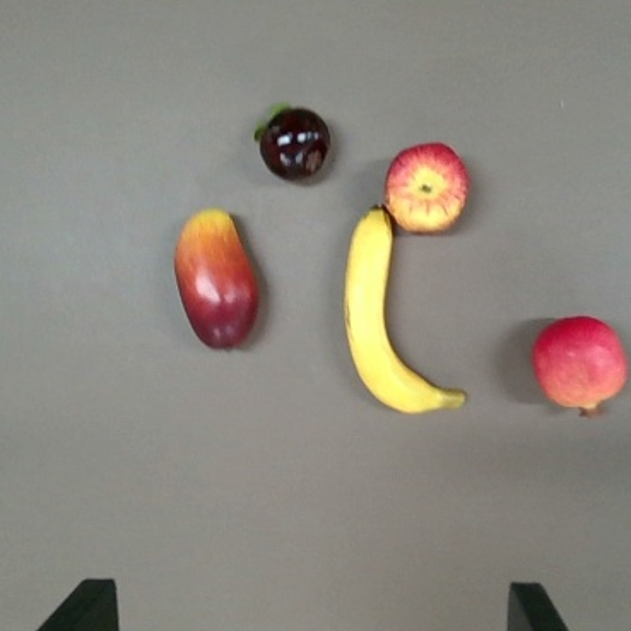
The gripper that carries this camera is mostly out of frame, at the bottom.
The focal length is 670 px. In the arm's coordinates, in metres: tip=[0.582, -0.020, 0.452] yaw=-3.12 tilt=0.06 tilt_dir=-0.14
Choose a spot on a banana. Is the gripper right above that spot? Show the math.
Banana: pixel (392, 383)
Going straight down, the gripper lands at: (371, 398)
Error right in the picture ≈ 0.019 m
Error up in the picture ≈ 0.013 m
Picture right, in the arm's axes = (cos(yaw), sin(yaw)) = (cos(-3.12), sin(-3.12)) = (-1.000, -0.022)
Picture up, in the arm's axes = (-sin(yaw), cos(yaw)) = (0.022, -1.000)
Move = error right × picture right + error up × picture up = 0.019 × (-1.000, -0.022) + 0.013 × (0.022, -1.000) = (-0.019, -0.013) m
Goal = tip + move = (0.582, -0.020) + (-0.019, -0.013) = (0.563, -0.033) m
Distance to move = √((-0.019)² + (-0.013)²) = 0.023 m
Lined up (within 0.02 m)? 0.023 ≥ 0.02, so no
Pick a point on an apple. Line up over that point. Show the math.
Apple: pixel (426, 175)
Going straight down, the gripper lands at: (371, 398)
Error right in the picture ≈ 0.050 m
Error up in the picture ≈ 0.185 m
Picture right, in the arm's axes = (cos(yaw), sin(yaw)) = (cos(-3.12), sin(-3.12)) = (-1.000, -0.022)
Picture up, in the arm's axes = (-sin(yaw), cos(yaw)) = (0.022, -1.000)
Move = error right × picture right + error up × picture up = 0.050 × (-1.000, -0.022) + 0.185 × (0.022, -1.000) = (-0.046, -0.186) m
Goal = tip + move = (0.582, -0.020) + (-0.046, -0.186) = (0.536, -0.206) m
Distance to move = √((-0.046)² + (-0.186)²) = 0.192 m
Lined up before moving (within 0.02 m)? 0.192 ≥ 0.02, so no
